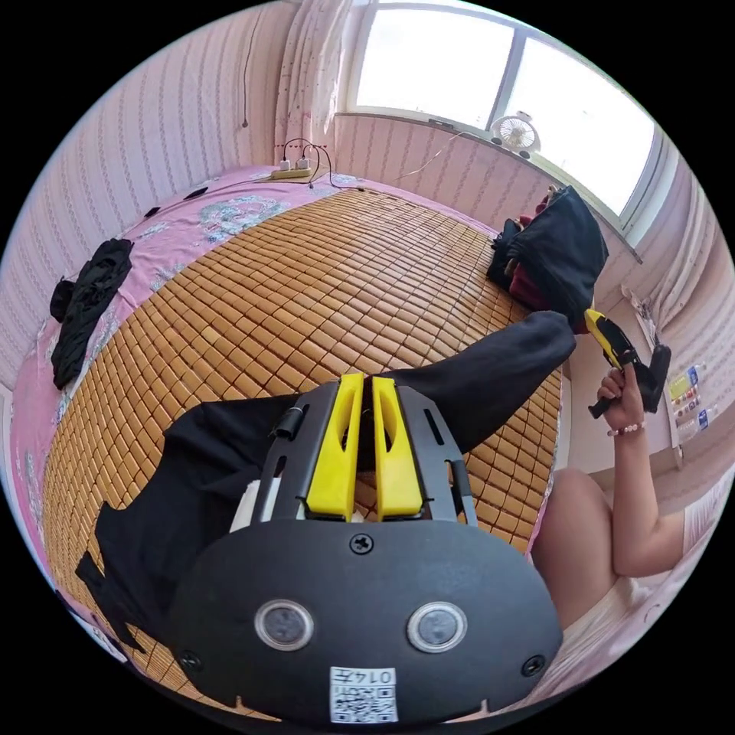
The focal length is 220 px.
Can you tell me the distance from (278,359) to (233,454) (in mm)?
154

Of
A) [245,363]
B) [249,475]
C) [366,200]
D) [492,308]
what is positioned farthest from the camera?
[366,200]

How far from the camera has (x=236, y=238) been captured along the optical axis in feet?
1.510

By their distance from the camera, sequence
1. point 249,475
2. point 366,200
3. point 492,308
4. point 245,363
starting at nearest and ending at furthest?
point 249,475 → point 245,363 → point 492,308 → point 366,200

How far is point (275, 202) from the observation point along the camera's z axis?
60.2 centimetres

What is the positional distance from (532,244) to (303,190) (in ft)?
2.893

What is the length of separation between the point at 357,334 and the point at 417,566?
0.338 meters

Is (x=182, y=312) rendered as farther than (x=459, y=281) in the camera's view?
No

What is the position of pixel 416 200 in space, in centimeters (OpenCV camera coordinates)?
(19.5, -75.4, 74.0)

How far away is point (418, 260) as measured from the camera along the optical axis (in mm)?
492

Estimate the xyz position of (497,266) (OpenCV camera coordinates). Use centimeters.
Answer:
(34.0, -29.5, 48.1)

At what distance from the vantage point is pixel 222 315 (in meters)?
0.335

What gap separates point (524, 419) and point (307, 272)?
51.4cm

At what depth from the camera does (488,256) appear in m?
0.583

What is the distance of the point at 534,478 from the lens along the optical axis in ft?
0.903

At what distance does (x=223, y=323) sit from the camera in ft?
1.073

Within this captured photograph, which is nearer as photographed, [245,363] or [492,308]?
[245,363]

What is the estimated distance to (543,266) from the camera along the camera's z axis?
0.357 m

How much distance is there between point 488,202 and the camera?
1000mm

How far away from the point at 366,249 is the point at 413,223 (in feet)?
0.912

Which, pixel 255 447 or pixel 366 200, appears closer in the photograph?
pixel 255 447

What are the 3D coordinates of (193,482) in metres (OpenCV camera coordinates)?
(-0.237, 0.143, 0.204)

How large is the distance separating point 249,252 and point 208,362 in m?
0.318
